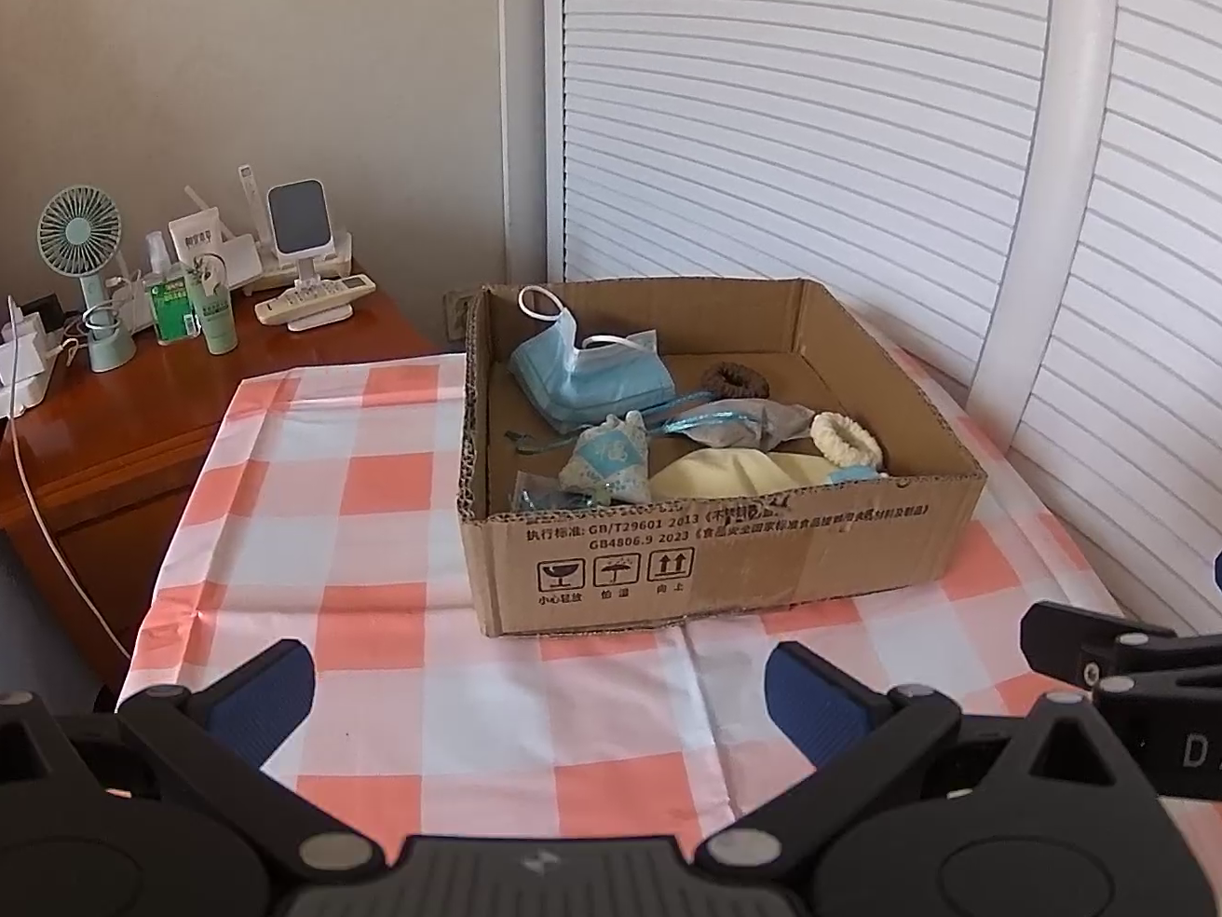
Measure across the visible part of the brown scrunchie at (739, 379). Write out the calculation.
Physical size: about 4.4 cm
Edges: (700, 381), (765, 379)
Size in pixels = sqrt((765 - 700)^2 + (381 - 379)^2) = 65 px
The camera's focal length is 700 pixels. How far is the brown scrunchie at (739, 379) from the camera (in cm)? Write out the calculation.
Distance from the camera = focal length * physical size / size in pixels = 700 * 4.4 / 65 = 47.4 cm
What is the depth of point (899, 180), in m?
0.50
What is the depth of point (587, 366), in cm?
40.5
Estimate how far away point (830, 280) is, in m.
0.62
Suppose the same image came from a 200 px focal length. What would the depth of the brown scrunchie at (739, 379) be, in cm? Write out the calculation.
Distance from the camera = focal length * physical size / size in pixels = 200 * 4.4 / 65 = 13.5 cm
